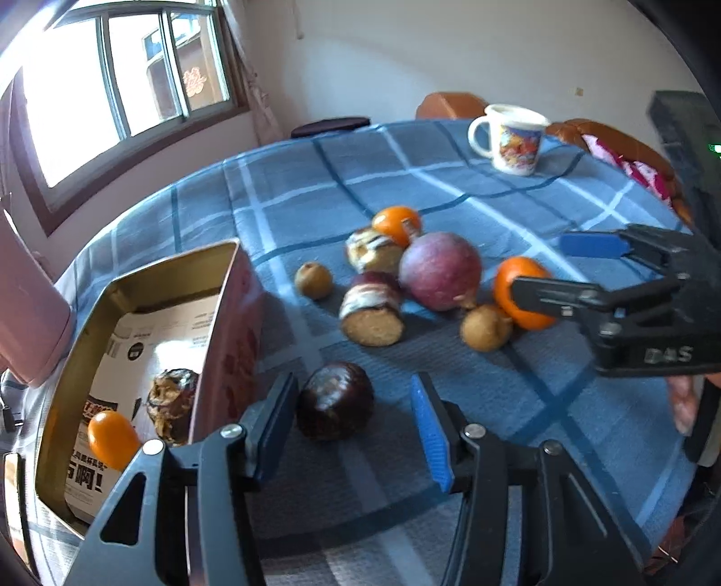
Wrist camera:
The real width of the small brown fruit at pixel (x=314, y=279) is roughly 1.0 inches.
By my estimate, the small brown fruit at pixel (x=314, y=279) is 7.0 inches from the camera.
